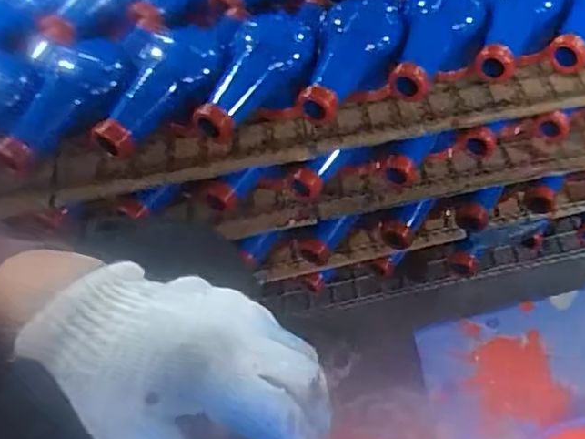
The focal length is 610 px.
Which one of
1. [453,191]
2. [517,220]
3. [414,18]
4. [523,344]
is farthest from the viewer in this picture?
[517,220]

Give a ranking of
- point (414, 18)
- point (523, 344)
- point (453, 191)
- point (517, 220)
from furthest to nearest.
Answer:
point (517, 220) → point (453, 191) → point (414, 18) → point (523, 344)

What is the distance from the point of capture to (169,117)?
658 mm

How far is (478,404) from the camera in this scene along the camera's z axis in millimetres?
507

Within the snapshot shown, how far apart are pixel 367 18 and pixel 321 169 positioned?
17.4cm

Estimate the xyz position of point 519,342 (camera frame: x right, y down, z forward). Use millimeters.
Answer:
(196, 107, 510)

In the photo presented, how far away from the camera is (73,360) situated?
292 mm

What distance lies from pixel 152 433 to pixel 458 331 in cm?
32.3

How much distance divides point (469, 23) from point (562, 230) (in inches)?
15.24

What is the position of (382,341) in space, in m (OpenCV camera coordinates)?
(0.121, 0.163, 0.812)

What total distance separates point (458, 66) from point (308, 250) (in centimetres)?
27.5

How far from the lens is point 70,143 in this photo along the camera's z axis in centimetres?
66.6

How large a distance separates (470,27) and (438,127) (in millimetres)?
111

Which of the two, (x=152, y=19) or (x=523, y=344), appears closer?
(x=523, y=344)

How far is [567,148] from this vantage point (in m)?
0.703

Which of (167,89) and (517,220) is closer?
(167,89)

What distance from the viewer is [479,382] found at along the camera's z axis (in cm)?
51.2

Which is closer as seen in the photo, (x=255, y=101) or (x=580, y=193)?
(x=255, y=101)

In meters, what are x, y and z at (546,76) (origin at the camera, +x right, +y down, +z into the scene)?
(0.284, -0.160, 0.647)

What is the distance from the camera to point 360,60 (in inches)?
24.70

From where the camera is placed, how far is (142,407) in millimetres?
283

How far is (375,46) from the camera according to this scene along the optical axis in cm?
62.4

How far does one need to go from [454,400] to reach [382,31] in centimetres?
37.0
